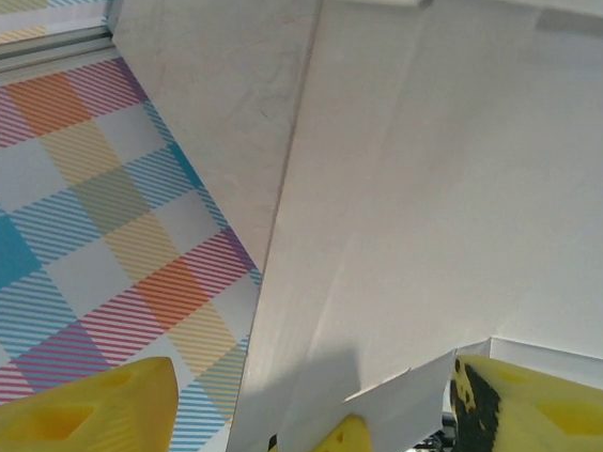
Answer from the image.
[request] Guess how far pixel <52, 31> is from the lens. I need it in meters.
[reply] around 0.631 m
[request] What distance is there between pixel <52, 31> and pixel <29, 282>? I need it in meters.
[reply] around 0.378 m
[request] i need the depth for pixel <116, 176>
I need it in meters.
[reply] around 0.669 m
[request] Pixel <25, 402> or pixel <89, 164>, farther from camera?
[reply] pixel <89, 164>
